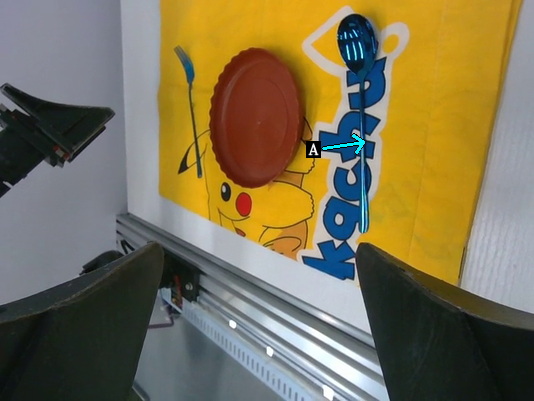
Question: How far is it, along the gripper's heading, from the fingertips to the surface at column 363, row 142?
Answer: 6.9 in more.

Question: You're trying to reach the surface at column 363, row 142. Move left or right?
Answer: Right!

